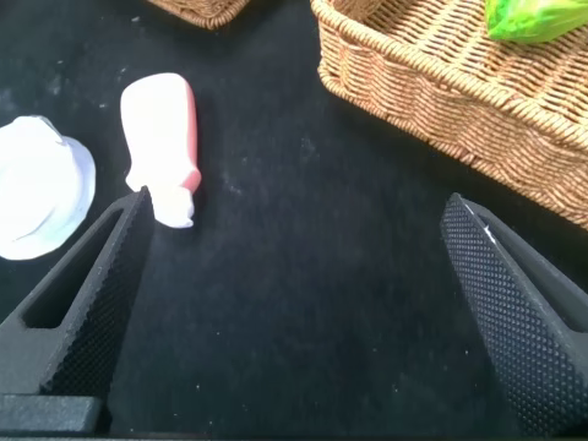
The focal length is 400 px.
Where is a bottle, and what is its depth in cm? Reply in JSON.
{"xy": [157, 98], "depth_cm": 28.6}
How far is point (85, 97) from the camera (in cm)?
34.1
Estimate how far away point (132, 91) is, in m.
0.29
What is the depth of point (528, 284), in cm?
8.3
